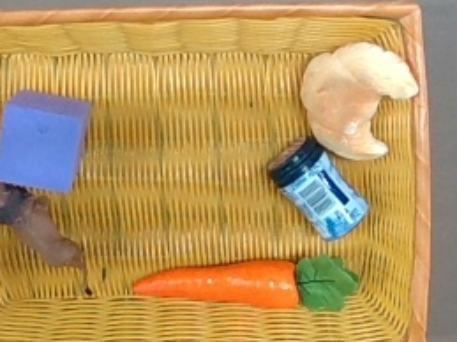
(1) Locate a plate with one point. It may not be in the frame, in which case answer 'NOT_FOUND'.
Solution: NOT_FOUND
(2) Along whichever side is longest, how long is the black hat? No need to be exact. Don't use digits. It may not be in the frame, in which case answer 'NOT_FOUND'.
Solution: NOT_FOUND
